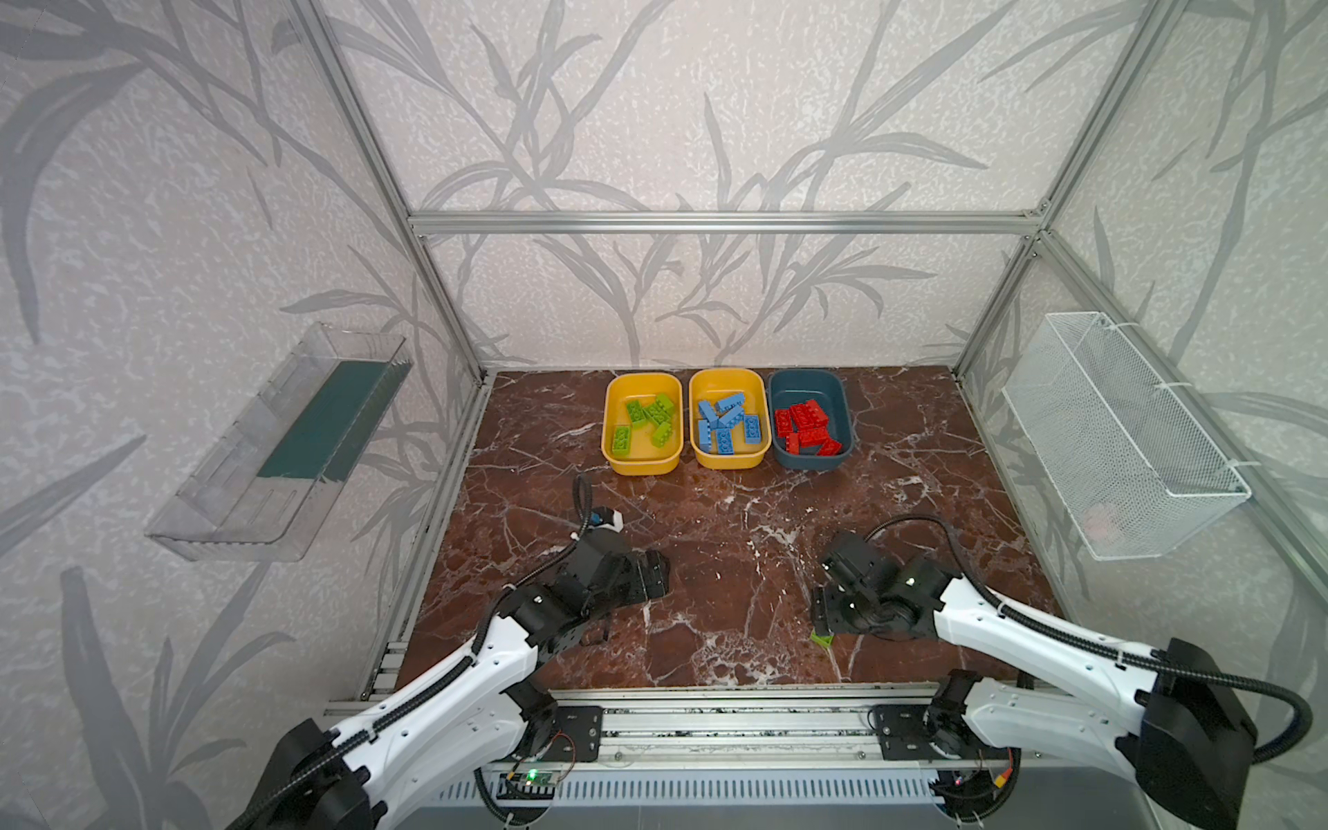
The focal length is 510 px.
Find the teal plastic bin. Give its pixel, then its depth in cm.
(835, 402), 113.7 cm
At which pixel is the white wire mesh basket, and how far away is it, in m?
(1123, 462), 0.658 m
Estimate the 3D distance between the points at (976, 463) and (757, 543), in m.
0.51
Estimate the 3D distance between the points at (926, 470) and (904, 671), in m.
0.41
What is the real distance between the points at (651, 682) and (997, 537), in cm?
68.2
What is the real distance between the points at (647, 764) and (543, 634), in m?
0.33
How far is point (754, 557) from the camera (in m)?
0.93
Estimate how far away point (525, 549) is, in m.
0.94
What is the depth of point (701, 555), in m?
0.94
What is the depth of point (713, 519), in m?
0.98
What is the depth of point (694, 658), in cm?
82.1
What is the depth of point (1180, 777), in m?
0.41
